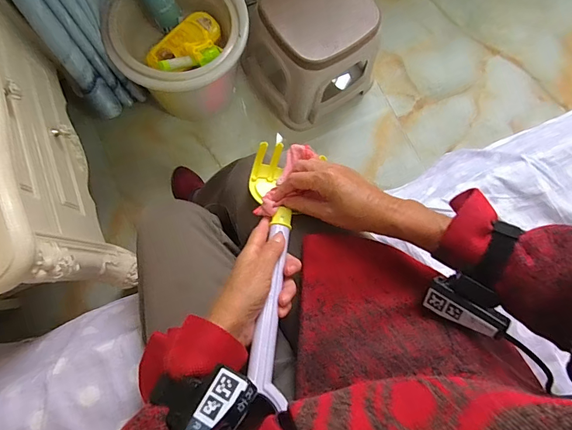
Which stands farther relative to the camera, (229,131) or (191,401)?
(229,131)

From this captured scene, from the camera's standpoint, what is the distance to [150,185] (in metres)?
1.00

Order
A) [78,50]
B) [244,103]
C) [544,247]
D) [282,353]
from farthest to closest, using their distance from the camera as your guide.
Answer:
[244,103] > [78,50] > [282,353] > [544,247]

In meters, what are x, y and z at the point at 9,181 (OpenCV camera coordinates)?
(-0.296, -0.036, 0.388)

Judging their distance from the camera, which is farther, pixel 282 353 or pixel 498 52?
pixel 498 52

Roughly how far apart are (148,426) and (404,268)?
27.5cm

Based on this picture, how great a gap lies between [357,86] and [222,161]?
0.42 m

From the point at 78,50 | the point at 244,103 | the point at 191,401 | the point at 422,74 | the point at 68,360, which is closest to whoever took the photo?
the point at 191,401

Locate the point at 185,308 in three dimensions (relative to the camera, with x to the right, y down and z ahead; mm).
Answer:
(-109, 100, 405)

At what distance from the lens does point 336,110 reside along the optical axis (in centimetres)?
105.1

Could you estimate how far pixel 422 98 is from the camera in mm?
1065

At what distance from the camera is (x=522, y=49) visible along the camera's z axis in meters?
1.11

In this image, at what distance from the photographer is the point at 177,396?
28.8cm

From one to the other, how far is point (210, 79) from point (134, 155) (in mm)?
324

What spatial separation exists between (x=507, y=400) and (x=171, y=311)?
314 millimetres

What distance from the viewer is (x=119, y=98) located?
3.004 feet

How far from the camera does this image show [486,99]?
107.1cm

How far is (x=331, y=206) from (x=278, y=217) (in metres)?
0.07

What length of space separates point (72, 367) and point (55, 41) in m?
0.57

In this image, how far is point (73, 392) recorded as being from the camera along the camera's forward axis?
424mm

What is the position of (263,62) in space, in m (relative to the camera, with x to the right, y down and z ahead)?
(-0.058, -0.391, 0.951)

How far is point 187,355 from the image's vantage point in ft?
1.00

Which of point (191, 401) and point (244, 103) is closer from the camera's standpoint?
point (191, 401)
